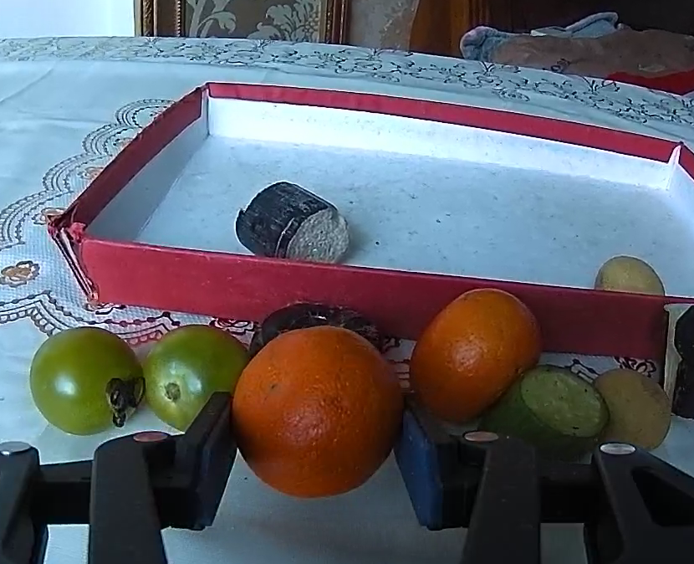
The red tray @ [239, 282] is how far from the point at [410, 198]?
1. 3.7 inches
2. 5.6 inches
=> 2
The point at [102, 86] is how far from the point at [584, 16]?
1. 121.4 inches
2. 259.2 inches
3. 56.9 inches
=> 3
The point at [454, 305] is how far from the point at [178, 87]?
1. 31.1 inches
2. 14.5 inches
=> 2
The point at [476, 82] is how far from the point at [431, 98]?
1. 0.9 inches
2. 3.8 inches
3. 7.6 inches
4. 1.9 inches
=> 2
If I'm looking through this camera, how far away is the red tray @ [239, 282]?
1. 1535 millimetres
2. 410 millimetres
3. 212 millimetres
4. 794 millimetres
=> 3
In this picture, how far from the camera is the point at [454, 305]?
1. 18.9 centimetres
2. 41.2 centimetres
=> 1
